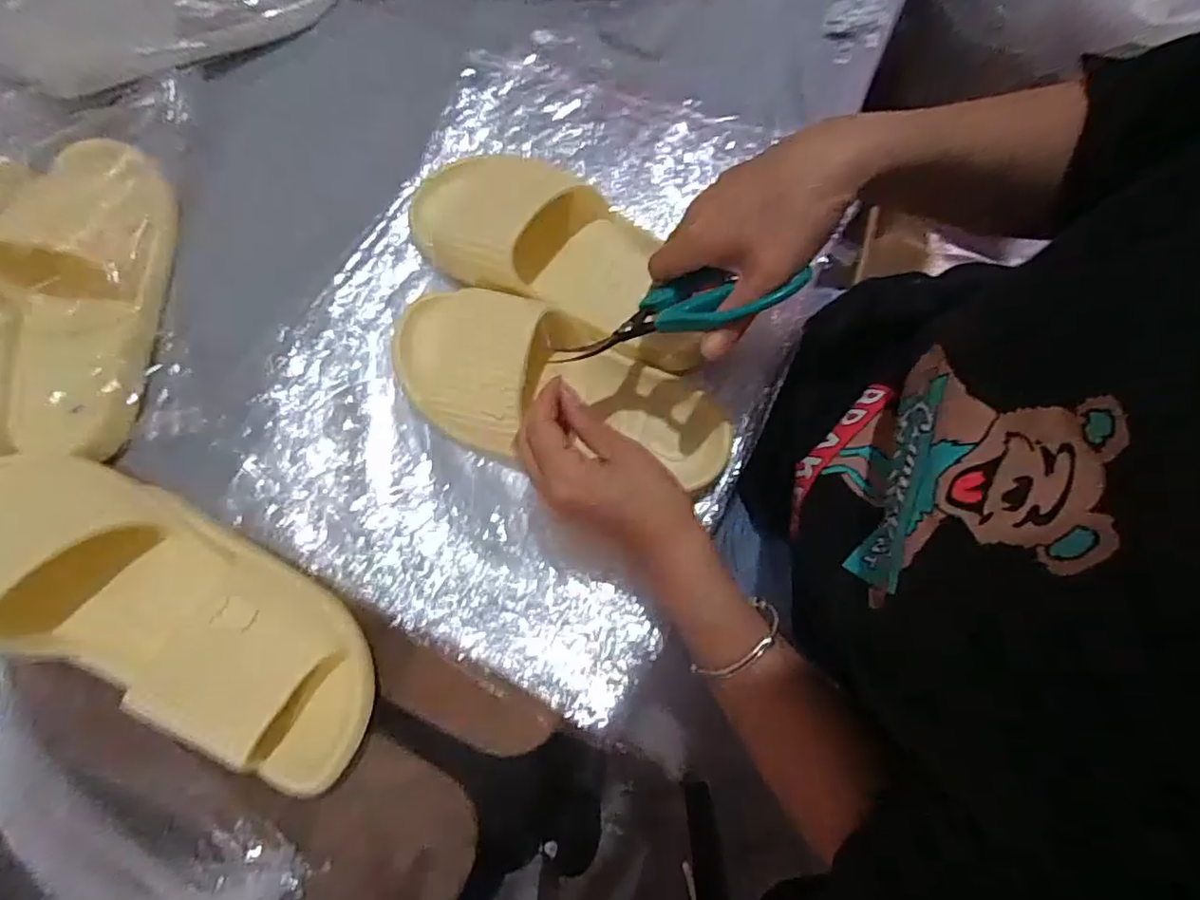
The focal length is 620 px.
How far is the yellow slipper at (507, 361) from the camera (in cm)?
41.4
